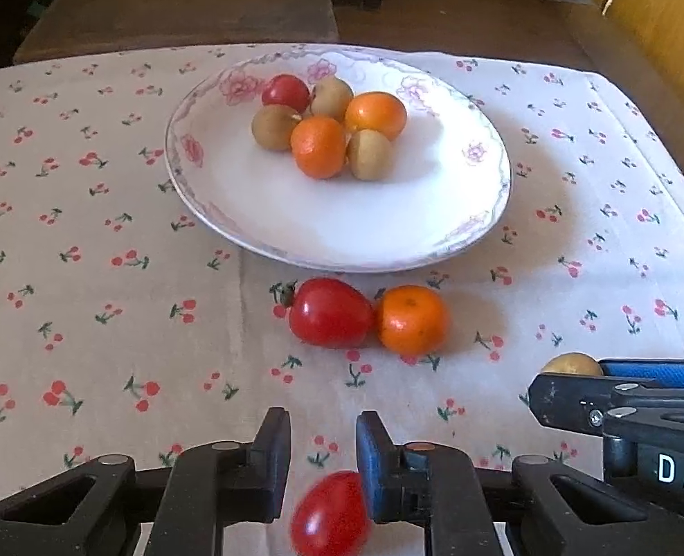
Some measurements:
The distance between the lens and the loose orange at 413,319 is 220 mm.
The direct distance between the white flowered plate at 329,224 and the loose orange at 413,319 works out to 76 mm.
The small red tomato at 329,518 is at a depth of 166 mm.
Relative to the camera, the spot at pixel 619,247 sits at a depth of 294 mm.
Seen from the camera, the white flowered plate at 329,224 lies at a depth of 268 mm.
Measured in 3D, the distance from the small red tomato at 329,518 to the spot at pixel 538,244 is 197 mm.
